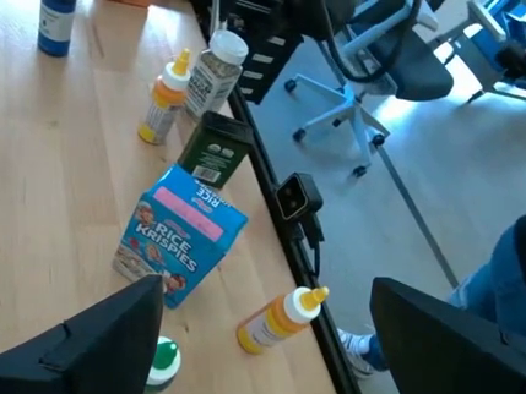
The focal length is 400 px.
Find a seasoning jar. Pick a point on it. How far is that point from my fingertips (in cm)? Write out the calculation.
Where the fingertips would meet: at (266, 293), depth ~ 11.0 cm
Seasoning jar: at (216, 72), depth ~ 46.2 cm
Ahead = object depth - fingertip depth = 46.2 - 11.0 = 35.2 cm
Right of the fingertips ~ -2.5 cm
Down from the fingertips ~ -19.6 cm
Distance = sqrt(ahead**2 + right**2 + down**2) = sqrt(35.2**2 + (-2.5)**2 + (-19.6)**2) = 40.4 cm
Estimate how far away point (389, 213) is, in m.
2.06
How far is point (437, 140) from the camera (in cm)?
276.8
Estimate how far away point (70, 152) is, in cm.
41.0
